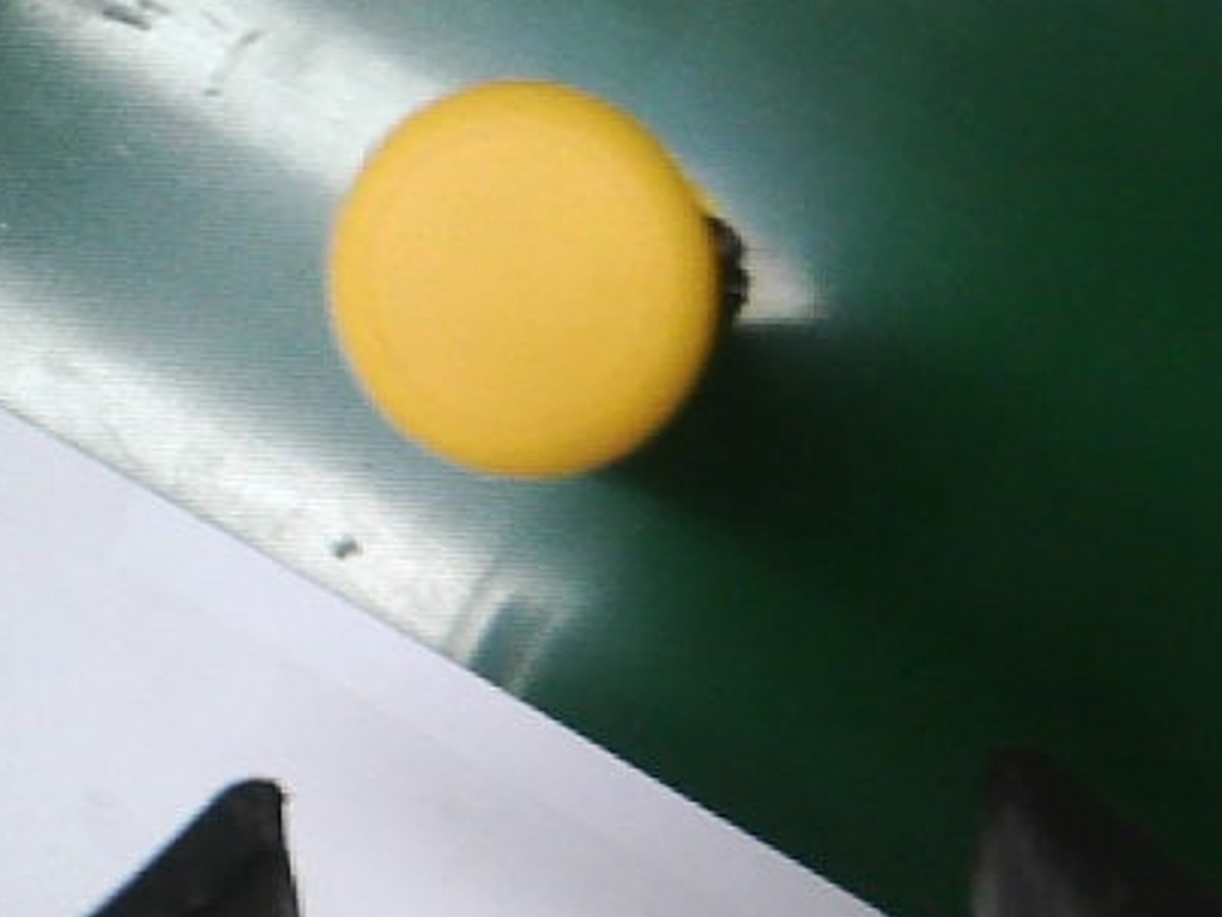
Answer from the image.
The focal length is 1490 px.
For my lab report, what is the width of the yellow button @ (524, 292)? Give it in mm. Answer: 27 millimetres.
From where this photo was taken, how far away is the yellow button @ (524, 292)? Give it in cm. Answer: 9.8 centimetres.
